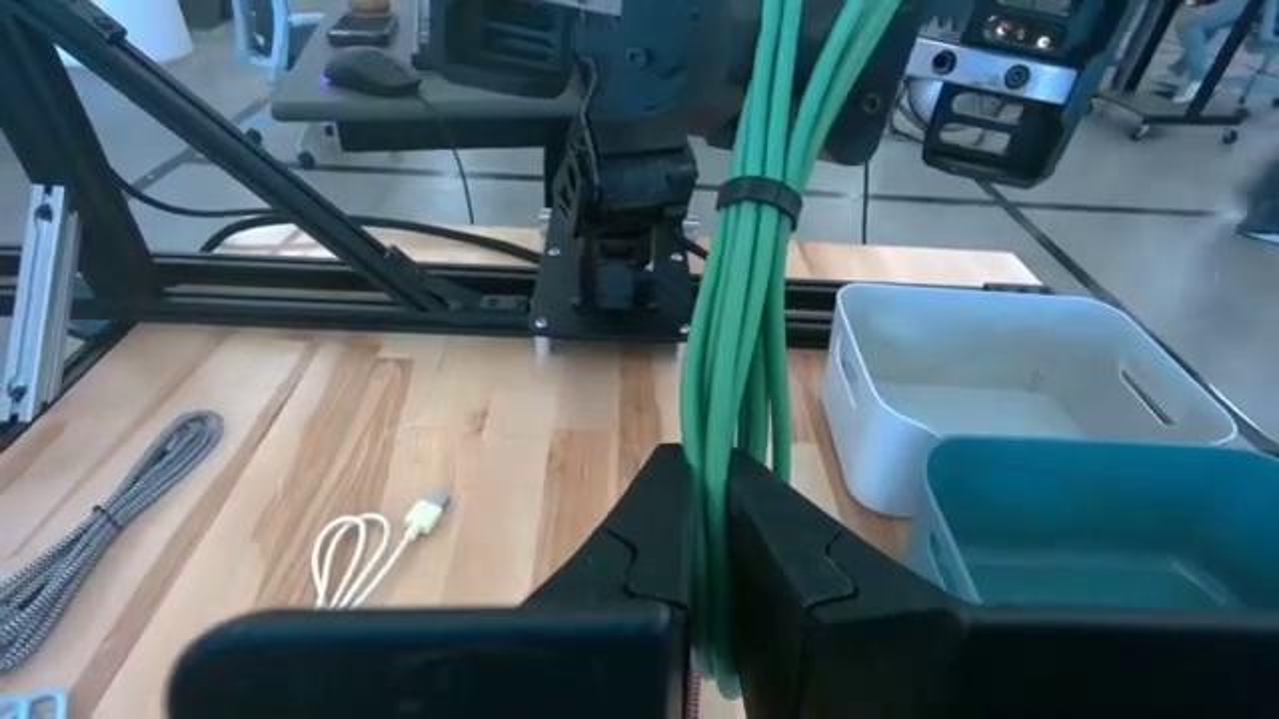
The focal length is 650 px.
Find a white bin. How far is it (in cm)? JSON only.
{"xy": [956, 360], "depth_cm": 46.0}
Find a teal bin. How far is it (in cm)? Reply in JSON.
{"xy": [1090, 526], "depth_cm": 35.2}
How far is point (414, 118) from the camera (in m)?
0.71
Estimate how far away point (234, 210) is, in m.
0.57
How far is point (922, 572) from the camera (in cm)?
31.0
